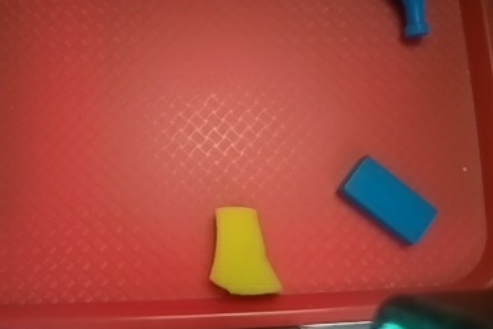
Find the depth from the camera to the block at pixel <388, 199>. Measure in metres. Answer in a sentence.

Seen from the camera, the block at pixel <388, 199> lies at a depth of 0.302 m.

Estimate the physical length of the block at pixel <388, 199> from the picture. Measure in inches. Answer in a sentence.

The real-world length of the block at pixel <388, 199> comes to approximately 2.7 in.

